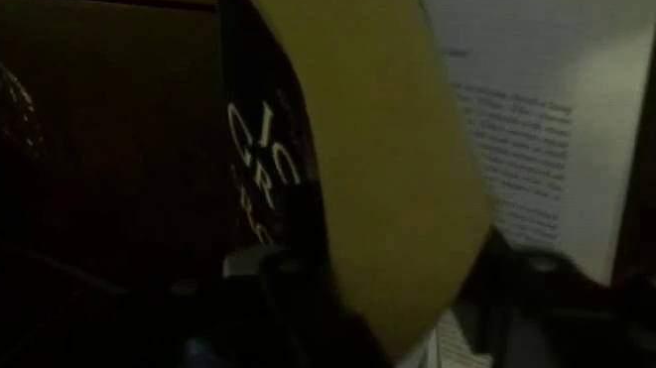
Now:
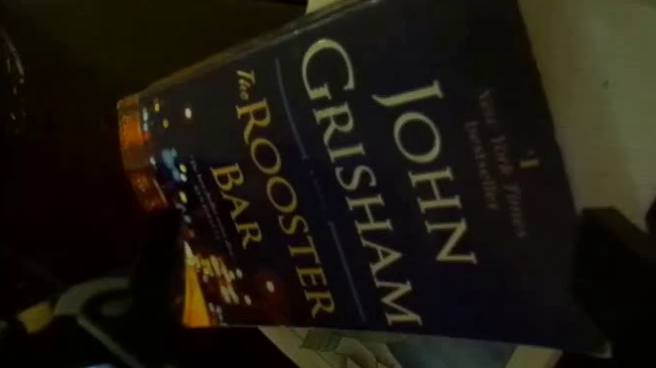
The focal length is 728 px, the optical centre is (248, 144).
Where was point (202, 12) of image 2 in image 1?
[217, 31]
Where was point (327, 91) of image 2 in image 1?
hidden
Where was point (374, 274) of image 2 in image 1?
hidden
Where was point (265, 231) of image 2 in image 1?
hidden
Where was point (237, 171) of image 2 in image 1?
hidden
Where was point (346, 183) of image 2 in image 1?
hidden
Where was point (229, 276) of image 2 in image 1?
hidden
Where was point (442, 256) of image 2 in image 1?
hidden
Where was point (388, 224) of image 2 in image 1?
hidden
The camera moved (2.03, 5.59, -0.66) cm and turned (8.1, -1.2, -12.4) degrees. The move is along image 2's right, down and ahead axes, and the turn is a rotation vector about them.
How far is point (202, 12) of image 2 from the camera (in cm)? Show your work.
Same point in image 1: (217, 31)
Lens distortion: small
With the camera's turn undone = (217, 31) rotated by (-8.1, 1.2, 12.4) degrees = (246, 132)
Disparity in y = 132 − 12 = 120 px
Pixels from centre = 132 − 144 = -12 px
Depth = (focal length × move down − pixels from centre × move ahead) ÷ disparity = (728 × 5.59 − (-12) × (-0.66)) ÷ 120 = (4069.52 − 7.92) ÷ 120 = 4061.6 ÷ 120 = 33.8 cm
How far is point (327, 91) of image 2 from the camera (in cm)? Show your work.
Same point in image 1: hidden, so can't triangulate
Depth by eye ≈ 22.3 cm
